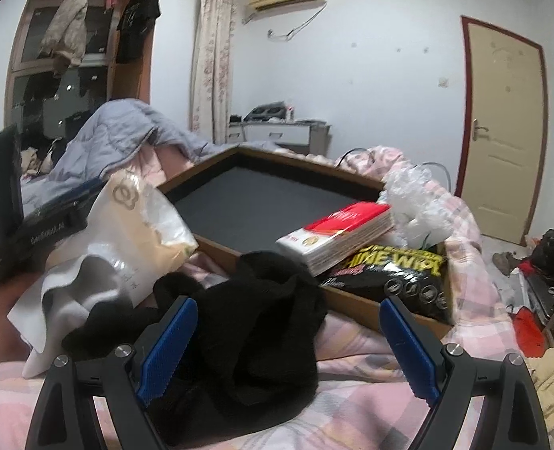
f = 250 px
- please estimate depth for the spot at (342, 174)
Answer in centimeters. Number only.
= 30.8
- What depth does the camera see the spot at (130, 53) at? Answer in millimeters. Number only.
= 1124
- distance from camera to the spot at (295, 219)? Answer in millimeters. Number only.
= 252
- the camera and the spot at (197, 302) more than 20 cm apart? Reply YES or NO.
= NO.
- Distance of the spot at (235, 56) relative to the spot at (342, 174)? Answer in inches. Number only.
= 96.8
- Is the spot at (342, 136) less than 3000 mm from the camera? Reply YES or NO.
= YES.
